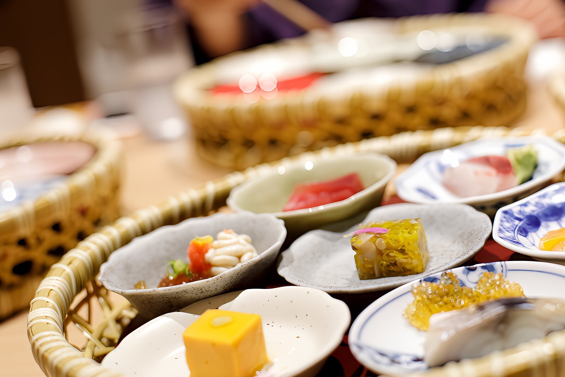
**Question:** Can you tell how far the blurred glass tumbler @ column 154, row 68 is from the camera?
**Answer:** 69.8 cm

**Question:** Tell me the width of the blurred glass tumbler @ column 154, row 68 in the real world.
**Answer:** 6.2 cm

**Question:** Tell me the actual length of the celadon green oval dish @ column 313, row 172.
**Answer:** 9.9 cm

